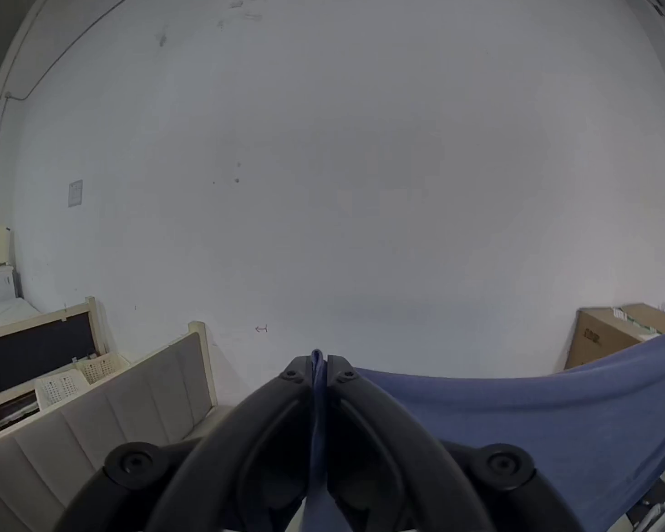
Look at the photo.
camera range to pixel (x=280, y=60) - 765 millimetres.
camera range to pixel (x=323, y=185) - 813 millimetres.
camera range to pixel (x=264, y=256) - 880 millimetres.
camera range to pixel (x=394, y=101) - 731 millimetres.
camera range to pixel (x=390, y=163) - 767 millimetres.
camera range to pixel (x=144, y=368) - 617 millimetres.
